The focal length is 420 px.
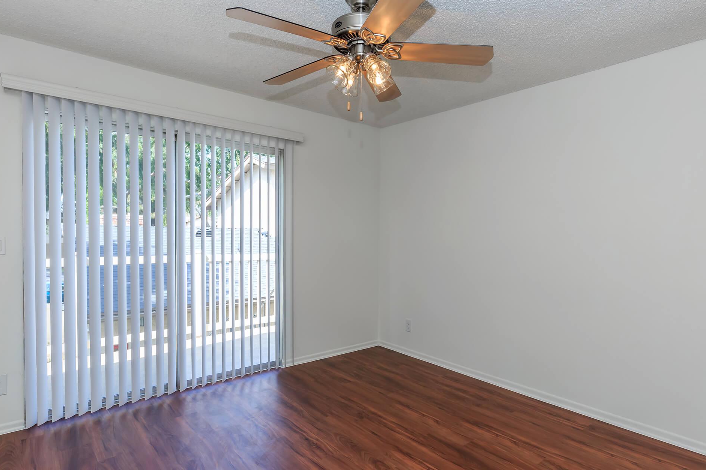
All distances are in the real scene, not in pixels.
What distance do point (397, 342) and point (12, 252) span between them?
3308 mm

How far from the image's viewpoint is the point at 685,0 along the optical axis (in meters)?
2.00

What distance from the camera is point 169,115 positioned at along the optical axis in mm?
3209

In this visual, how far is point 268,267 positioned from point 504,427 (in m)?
2.31

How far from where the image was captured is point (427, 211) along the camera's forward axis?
412cm

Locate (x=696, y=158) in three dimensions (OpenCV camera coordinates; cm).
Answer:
(206, -46, 240)

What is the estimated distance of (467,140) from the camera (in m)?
3.73

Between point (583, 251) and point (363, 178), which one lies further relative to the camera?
point (363, 178)

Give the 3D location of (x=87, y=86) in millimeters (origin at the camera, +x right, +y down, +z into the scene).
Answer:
(-1785, -1000, 2921)

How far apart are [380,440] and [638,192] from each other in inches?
90.6

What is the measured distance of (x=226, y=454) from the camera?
2.38m

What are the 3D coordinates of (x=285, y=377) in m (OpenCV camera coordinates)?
(-0.58, 1.24, 3.62)

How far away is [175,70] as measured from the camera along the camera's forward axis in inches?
123

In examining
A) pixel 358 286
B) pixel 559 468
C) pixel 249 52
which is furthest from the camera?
pixel 358 286

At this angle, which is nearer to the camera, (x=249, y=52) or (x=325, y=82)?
(x=249, y=52)

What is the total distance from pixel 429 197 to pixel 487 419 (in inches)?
82.5

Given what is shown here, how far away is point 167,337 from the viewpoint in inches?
128

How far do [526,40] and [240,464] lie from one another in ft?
9.70

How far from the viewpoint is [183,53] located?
282 centimetres

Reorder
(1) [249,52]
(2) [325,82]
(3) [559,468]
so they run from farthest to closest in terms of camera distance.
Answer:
(2) [325,82]
(1) [249,52]
(3) [559,468]

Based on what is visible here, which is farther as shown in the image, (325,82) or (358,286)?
(358,286)

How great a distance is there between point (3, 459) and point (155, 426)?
740 millimetres

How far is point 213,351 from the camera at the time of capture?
345 cm
